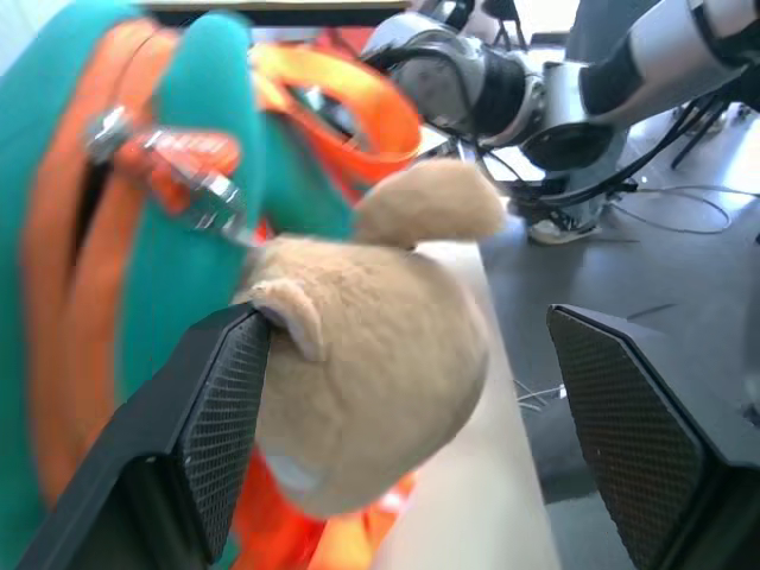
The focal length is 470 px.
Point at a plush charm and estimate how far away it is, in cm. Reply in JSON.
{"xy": [378, 353], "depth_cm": 10.4}
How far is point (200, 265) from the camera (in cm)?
10.9
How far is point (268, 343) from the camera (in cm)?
10.0
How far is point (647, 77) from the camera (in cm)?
31.5
